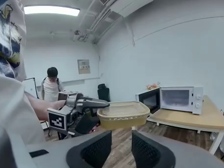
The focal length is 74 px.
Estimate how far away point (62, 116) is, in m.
0.149
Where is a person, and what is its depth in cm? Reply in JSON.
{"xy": [52, 82], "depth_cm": 101.4}
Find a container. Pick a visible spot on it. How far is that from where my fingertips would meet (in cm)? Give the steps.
Where the fingertips would meet: at (116, 128), depth: about 10.7 cm
Container: at (122, 113), depth: about 21.9 cm
Ahead = object depth - fingertip depth = 21.9 - 10.7 = 11.2 cm
Right of the fingertips: about 1.1 cm
Down from the fingertips: about 0.8 cm
Straight-line distance = sqrt(ahead^2 + right^2 + down^2) = sqrt(11.2^2 + 1.1^2 + 0.8^2) = 11.3 cm
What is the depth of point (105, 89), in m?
2.805
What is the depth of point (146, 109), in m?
0.232
